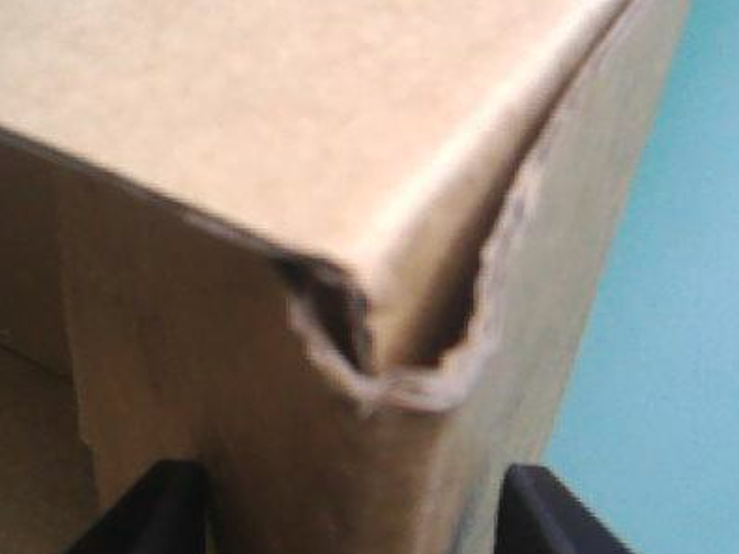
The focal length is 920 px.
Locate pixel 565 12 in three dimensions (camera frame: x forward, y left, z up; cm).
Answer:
(10.4, -2.2, 2.9)

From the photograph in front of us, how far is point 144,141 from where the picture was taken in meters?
0.08

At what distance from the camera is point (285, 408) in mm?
90

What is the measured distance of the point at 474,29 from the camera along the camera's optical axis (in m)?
0.10

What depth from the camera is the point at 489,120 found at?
90 mm

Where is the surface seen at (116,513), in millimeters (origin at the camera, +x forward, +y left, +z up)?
(100, 27, -26)

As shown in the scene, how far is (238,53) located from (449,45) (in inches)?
0.87

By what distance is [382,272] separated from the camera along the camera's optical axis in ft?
0.25

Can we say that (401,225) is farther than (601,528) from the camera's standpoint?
No

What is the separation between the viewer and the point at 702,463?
0.27 metres

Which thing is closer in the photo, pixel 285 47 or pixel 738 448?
pixel 285 47

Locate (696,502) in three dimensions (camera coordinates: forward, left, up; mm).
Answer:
(264, -92, -63)

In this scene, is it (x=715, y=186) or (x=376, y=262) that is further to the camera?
(x=715, y=186)

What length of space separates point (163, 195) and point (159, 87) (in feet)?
0.05

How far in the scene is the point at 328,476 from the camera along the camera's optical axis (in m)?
0.09

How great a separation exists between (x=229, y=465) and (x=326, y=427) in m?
0.03

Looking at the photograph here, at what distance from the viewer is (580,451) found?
0.27 metres

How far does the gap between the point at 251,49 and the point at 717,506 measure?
218 millimetres

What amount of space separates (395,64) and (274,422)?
39mm

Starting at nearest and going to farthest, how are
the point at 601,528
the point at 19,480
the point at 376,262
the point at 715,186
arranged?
1. the point at 376,262
2. the point at 601,528
3. the point at 19,480
4. the point at 715,186

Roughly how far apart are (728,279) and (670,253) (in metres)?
0.02

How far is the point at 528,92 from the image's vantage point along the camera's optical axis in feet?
0.31

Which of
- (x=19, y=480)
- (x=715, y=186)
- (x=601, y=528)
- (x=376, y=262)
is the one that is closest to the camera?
(x=376, y=262)
